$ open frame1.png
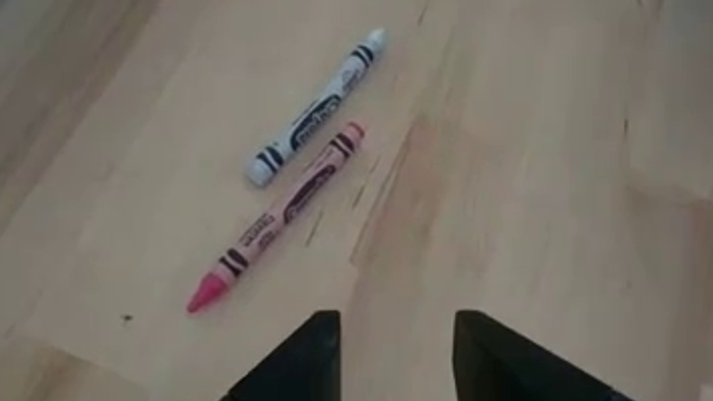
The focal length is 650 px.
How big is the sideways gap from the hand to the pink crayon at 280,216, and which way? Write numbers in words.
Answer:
Left: three centimetres.
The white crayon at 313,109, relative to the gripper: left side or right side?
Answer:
Left.
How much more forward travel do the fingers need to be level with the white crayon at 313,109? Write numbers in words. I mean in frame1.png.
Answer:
Fifteen centimetres.
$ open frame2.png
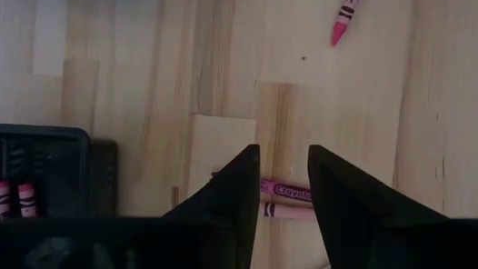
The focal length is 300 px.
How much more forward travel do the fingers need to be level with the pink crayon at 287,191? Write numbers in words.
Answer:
Seven centimetres.
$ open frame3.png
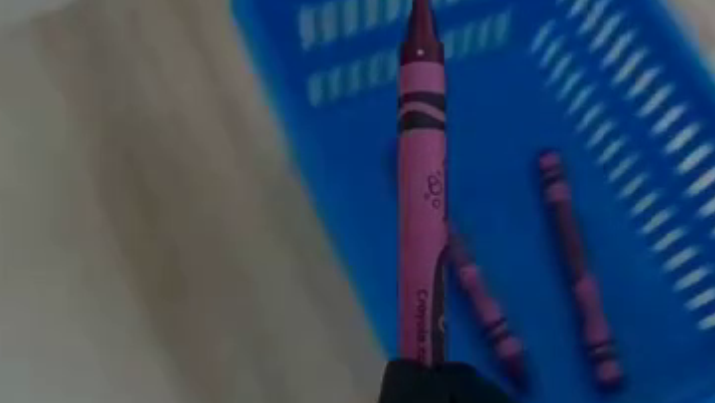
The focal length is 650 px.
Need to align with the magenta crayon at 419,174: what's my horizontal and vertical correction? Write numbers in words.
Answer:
Left: zero centimetres and up: three centimetres.
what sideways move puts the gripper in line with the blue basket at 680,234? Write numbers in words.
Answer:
Right: eight centimetres.
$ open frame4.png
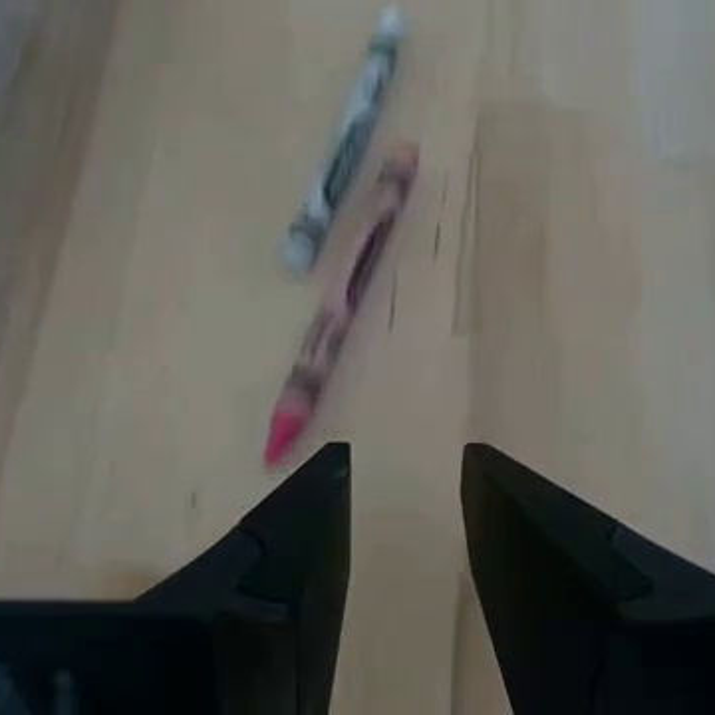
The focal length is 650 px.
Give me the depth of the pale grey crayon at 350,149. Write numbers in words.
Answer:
Eighteen centimetres.
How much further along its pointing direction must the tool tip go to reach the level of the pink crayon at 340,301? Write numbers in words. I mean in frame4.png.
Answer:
Seven centimetres.
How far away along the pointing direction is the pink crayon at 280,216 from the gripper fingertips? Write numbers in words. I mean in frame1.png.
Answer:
Twelve centimetres.
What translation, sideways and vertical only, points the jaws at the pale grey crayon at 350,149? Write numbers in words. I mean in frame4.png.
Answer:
Left: one centimetre and up: five centimetres.
